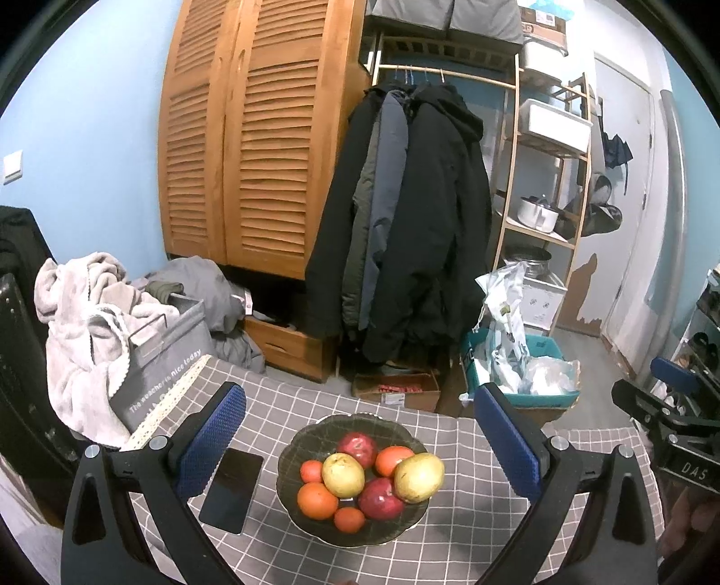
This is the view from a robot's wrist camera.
**depth check: the cardboard box near <396, 392> beyond the wooden wardrobe near <252, 135>?
(A) Yes
(B) No**
(A) Yes

**Looking at this photo, what's the depth of the black phone near <232, 491>?
(A) 33.3 centimeters
(B) 70.0 centimeters
(C) 15.9 centimeters**
(A) 33.3 centimeters

**depth from camera for the grey laundry bag near <162, 360>
(A) 45.9 centimeters
(B) 27.1 centimeters
(C) 9.4 centimeters
(D) 16.0 centimeters**
(A) 45.9 centimeters

**Distance from camera to the teal bin near <522, 387>: does it exceed 100 centimeters?
(A) Yes
(B) No**
(B) No

**what is distance of the point at <431, 405> to the camera
(A) 40.9 centimeters
(B) 85.7 centimeters**
(B) 85.7 centimeters

**Of the point at <217, 335> and the point at <169, 258>, which has the smaller depth?
(A) the point at <217, 335>
(B) the point at <169, 258>**
(A) the point at <217, 335>

